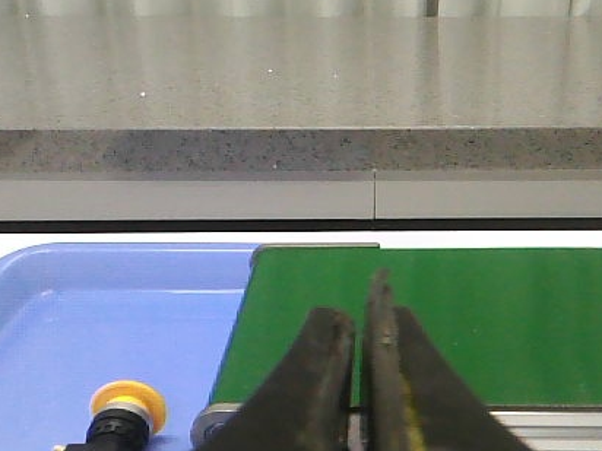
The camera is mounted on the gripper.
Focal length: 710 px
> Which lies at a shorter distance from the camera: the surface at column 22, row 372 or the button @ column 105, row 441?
the button @ column 105, row 441
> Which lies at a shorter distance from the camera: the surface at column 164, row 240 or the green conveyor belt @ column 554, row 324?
the green conveyor belt @ column 554, row 324
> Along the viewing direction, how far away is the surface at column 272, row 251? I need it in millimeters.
around 444 millimeters
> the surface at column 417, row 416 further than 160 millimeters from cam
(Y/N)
N
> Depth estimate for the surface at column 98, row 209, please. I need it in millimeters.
around 649 millimeters
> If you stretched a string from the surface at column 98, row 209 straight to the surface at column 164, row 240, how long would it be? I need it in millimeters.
around 67 millimeters
